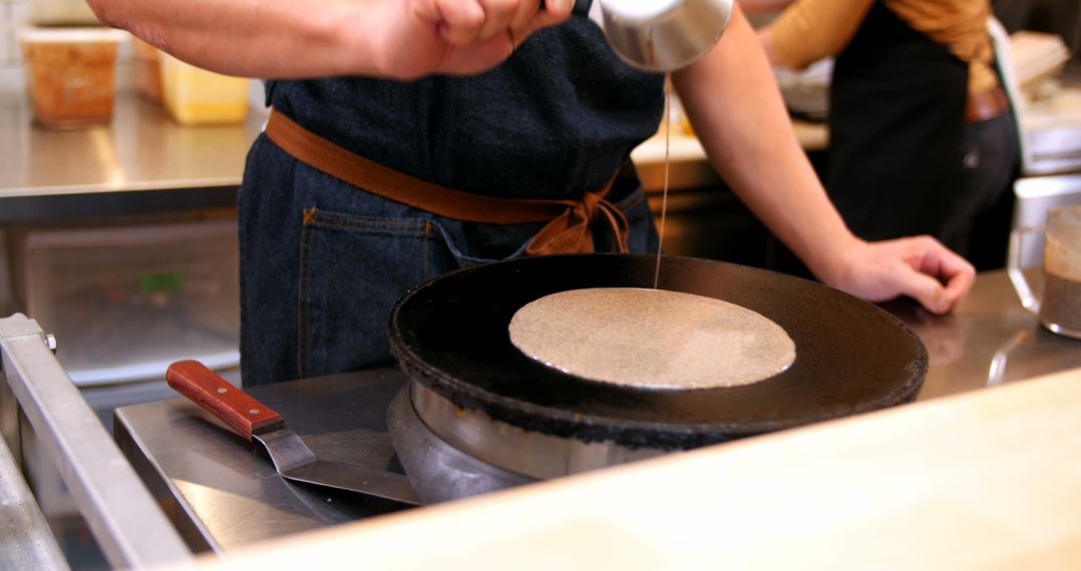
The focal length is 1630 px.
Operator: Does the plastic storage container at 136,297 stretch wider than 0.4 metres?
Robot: no
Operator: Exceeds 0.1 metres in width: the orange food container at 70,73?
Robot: yes
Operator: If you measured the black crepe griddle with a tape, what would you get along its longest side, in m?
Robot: It measures roughly 0.37 metres.
